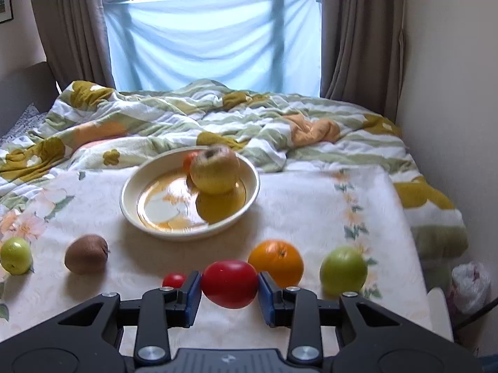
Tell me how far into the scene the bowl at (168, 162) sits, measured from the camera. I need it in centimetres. Approximately 42.2 centimetres.
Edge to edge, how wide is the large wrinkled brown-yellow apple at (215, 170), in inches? 2.6 inches wide.
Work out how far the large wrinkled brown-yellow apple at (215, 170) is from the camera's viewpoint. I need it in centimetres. It's 33.6 centimetres away.
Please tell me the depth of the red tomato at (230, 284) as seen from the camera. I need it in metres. Looks like 0.127 metres.
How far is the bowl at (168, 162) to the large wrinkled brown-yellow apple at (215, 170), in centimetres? approx 12.3 centimetres
